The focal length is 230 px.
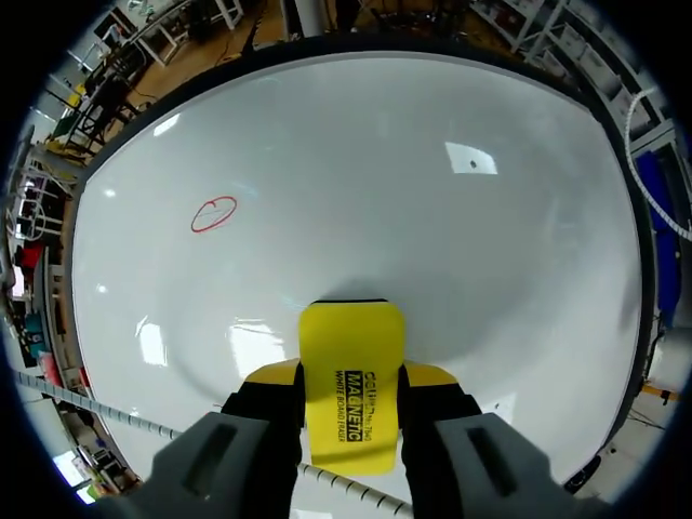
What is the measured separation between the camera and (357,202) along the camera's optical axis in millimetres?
132

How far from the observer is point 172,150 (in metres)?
0.146

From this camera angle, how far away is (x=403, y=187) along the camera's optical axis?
0.131 meters

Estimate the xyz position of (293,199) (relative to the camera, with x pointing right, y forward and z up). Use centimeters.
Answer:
(-3.6, 13.4, 4.0)

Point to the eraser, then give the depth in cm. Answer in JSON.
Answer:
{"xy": [351, 388], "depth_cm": 9.1}

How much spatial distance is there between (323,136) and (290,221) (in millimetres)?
63

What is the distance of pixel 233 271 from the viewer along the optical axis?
0.436ft

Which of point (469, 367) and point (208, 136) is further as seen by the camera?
point (208, 136)

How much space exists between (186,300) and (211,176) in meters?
0.094

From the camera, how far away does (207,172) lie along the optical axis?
14.0 cm

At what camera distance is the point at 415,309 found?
0.126 meters

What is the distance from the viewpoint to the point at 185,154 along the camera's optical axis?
0.144 m

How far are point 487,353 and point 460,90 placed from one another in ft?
0.678

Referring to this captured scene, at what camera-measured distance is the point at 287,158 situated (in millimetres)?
137

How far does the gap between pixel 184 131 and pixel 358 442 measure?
279mm

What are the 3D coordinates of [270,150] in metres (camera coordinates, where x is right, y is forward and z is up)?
(-0.056, 0.138, 0.079)
